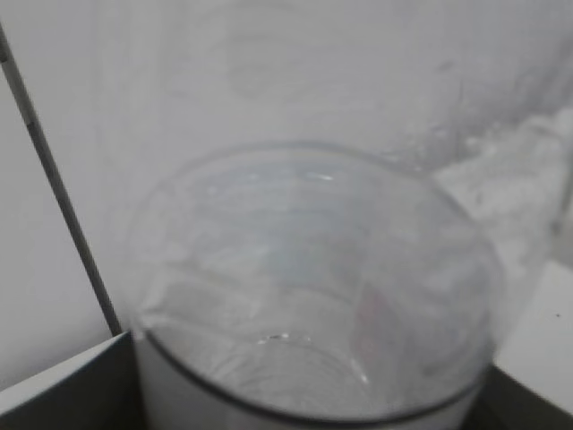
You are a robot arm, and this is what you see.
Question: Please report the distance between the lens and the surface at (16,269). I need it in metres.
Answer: 0.253 metres

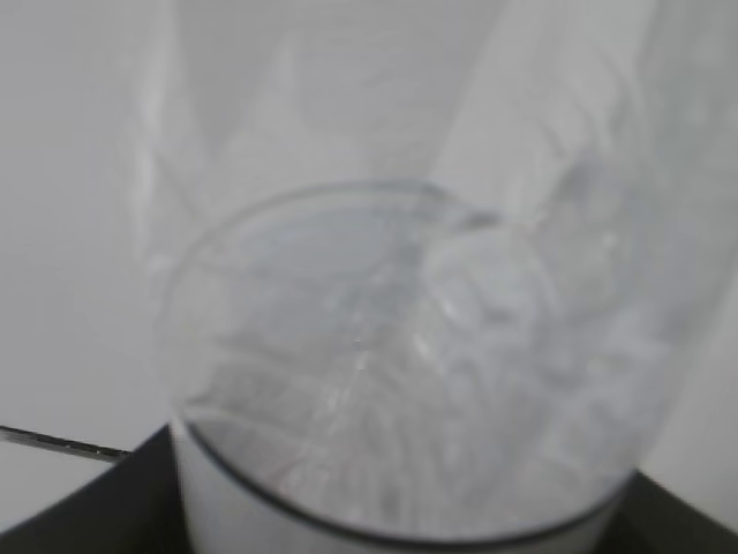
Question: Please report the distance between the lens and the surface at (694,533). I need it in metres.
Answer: 0.070 metres

